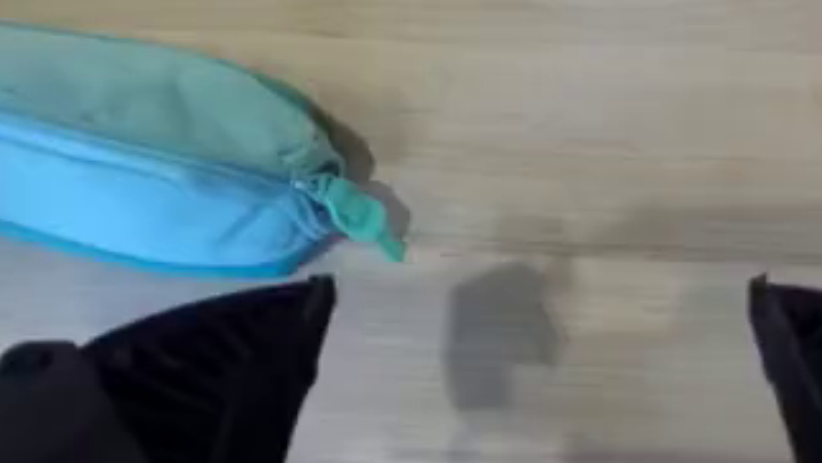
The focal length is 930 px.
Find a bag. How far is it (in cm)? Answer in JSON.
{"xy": [110, 146], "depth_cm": 32.1}
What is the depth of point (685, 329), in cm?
39.5
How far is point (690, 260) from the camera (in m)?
0.397
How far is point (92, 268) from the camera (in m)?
0.406
